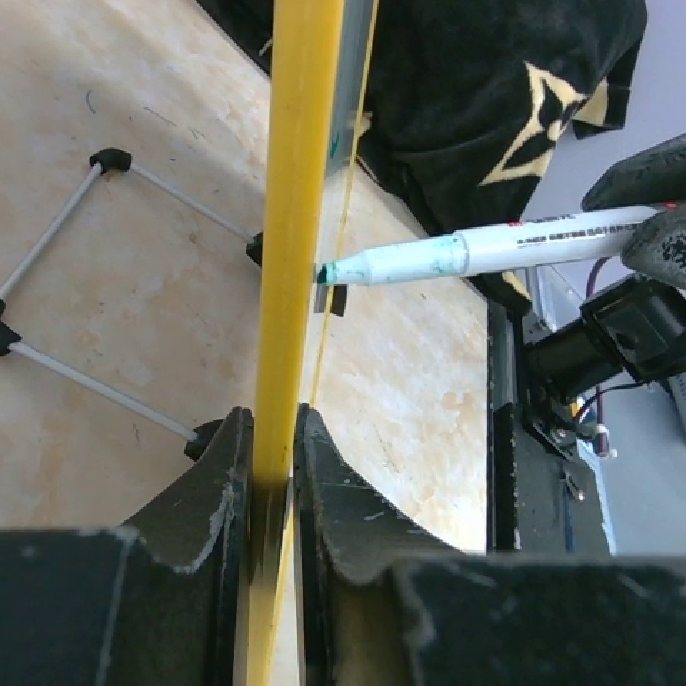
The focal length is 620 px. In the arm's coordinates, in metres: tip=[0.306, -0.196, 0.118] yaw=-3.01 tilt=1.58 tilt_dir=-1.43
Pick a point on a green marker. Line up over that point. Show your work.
Green marker: pixel (470, 250)
Spot straight below the gripper: (93, 565)
Offset right in the picture ≈ 0.009 m
Offset up in the picture ≈ 0.014 m
Picture right, in the arm's axes = (cos(yaw), sin(yaw)) = (cos(-3.01), sin(-3.01)) = (-0.991, -0.131)
Picture up, in the arm's axes = (-sin(yaw), cos(yaw)) = (0.131, -0.991)
Move = offset right * picture right + offset up * picture up = 0.009 * (-0.991, -0.131) + 0.014 * (0.131, -0.991) = (-0.007, -0.015) m
Goal = tip + move = (0.306, -0.196) + (-0.007, -0.015) = (0.299, -0.211) m
Length of the move = sqrt((-0.007)^2 + (-0.015)^2) = 0.017 m
Lined up already (within 0.02 m)? 0.017 < 0.02, so yes
